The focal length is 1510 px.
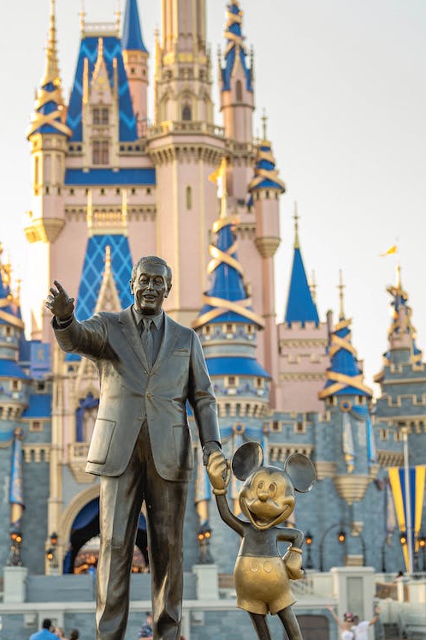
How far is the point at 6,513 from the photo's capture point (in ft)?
168

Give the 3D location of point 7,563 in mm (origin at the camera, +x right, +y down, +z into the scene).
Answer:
(-6878, 8106, 50670)

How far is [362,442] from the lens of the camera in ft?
190

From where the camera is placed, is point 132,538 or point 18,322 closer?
point 132,538

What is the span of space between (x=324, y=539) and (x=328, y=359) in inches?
317

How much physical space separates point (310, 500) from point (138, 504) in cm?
4819

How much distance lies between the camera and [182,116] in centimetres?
6063

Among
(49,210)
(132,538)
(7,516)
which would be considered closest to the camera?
(132,538)

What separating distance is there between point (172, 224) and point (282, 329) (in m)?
7.24

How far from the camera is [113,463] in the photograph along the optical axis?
28.2 feet

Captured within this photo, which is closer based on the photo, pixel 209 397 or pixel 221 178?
pixel 209 397

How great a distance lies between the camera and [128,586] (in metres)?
8.75

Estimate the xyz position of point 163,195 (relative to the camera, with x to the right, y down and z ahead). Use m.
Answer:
(-1.98, -5.00, 60.60)

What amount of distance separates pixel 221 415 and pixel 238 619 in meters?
12.2

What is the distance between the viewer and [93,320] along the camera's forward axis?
29.0ft

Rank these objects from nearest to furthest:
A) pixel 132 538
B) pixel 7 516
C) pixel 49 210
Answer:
pixel 132 538 < pixel 7 516 < pixel 49 210

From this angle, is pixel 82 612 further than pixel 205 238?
No

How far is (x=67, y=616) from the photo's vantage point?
39.9 m

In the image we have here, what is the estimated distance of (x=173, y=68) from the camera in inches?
2402

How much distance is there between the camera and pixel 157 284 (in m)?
8.88

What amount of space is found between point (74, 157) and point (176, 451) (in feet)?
176

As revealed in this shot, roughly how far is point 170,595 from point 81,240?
52.6m

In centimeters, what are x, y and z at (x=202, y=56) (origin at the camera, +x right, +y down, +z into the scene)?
(-43, -1082, 6145)
